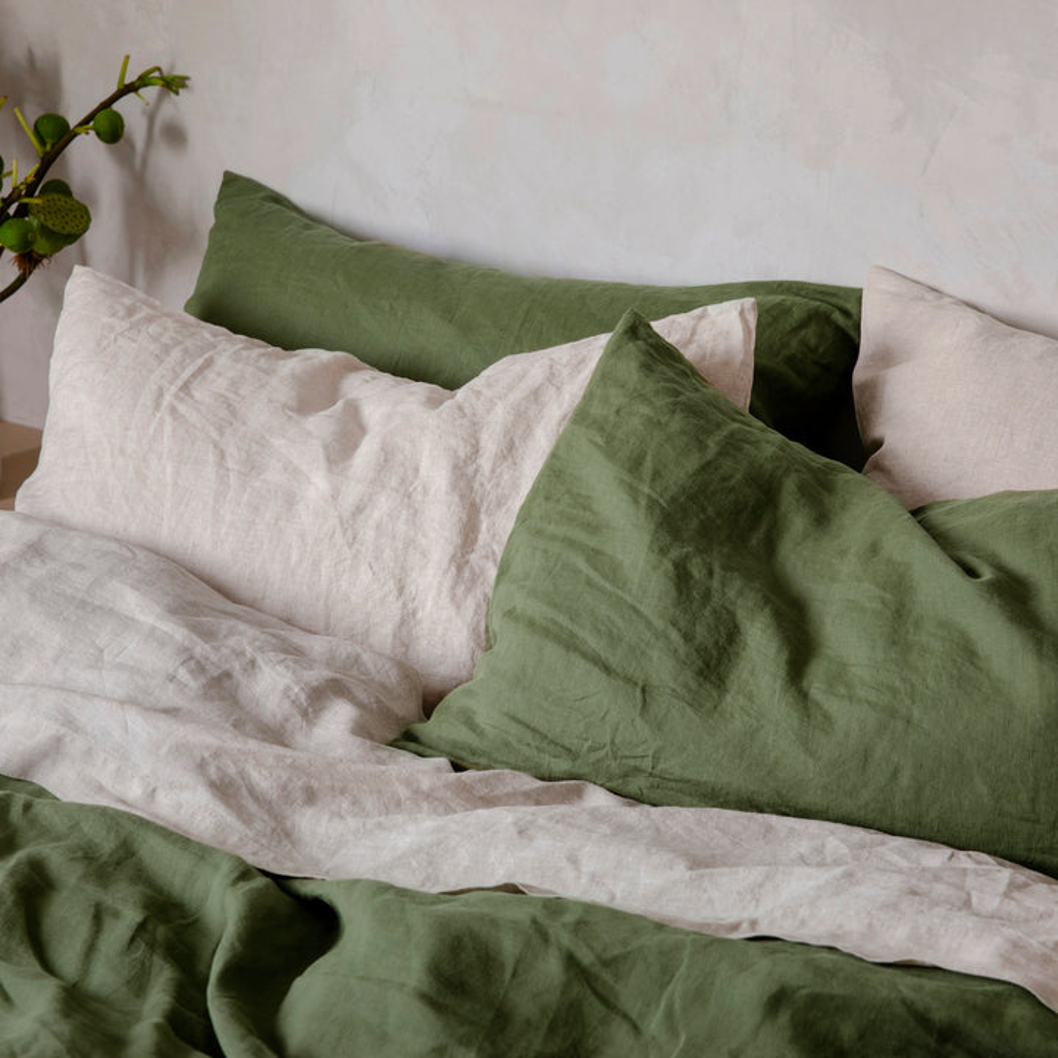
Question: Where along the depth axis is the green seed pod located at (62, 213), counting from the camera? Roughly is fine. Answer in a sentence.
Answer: From the lens, the green seed pod located at (62, 213) is about 8 feet away.

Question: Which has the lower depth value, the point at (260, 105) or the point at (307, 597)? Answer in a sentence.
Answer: Of the point at (260, 105) and the point at (307, 597), the one in front from the camera's view is the point at (307, 597).

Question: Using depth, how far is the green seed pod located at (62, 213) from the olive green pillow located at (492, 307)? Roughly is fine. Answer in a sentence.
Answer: The 3D distance between the green seed pod located at (62, 213) and the olive green pillow located at (492, 307) comes to 2 feet.

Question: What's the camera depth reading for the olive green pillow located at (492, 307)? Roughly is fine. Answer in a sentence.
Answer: The z-distance from the camera to the olive green pillow located at (492, 307) is 7 feet.

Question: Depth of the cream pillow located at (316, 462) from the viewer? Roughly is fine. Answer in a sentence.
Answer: Measured from the camera, the cream pillow located at (316, 462) is 6 feet away.

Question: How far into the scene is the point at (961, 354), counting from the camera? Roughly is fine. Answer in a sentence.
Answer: Seen from the camera, the point at (961, 354) lies at a depth of 6 feet.

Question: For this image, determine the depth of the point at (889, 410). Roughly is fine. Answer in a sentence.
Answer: The point at (889, 410) lies at roughly 7 feet from the camera.

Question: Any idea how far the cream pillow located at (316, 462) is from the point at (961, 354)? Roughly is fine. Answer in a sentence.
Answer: A straight line from the cream pillow located at (316, 462) to the point at (961, 354) would be 2 feet long.

